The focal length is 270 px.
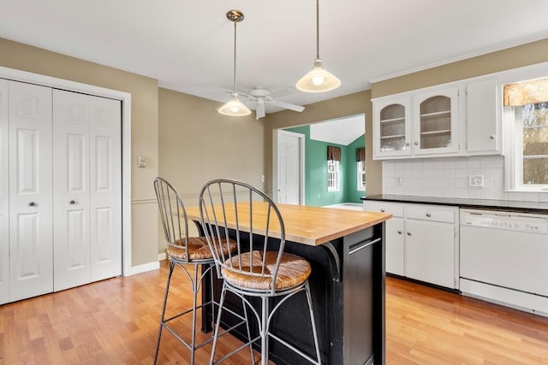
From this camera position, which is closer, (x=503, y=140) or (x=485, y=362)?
(x=485, y=362)

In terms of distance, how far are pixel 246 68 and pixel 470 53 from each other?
2361 millimetres

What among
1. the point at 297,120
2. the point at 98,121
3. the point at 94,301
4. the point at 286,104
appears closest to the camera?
the point at 94,301

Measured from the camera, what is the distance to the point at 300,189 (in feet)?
22.0

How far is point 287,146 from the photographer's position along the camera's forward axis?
630 centimetres

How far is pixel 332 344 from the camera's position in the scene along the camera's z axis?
1.39 metres

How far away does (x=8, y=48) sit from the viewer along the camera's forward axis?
2484 millimetres

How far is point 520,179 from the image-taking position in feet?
8.94

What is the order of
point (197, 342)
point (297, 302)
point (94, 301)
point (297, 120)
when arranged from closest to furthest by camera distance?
point (297, 302)
point (197, 342)
point (94, 301)
point (297, 120)

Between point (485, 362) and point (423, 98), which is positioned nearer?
point (485, 362)

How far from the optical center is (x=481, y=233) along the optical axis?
8.12 ft

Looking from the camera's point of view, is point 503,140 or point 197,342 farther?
point 503,140

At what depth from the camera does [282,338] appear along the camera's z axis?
5.35ft

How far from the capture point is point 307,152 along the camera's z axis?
23.9ft

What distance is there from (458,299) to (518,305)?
1.39ft

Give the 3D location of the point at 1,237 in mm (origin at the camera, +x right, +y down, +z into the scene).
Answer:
(-2480, 498, 2475)

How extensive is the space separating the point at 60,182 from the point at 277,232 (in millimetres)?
2687

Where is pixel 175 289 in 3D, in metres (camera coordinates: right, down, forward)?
(-1.00, 1.10, 2.79)

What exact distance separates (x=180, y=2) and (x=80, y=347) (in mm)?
2528

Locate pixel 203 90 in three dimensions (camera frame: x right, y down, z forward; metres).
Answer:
(-1.02, -1.34, 3.94)

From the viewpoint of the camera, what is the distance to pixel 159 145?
3.80m

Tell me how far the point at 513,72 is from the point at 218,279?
3240 millimetres

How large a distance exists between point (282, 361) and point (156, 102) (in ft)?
10.5
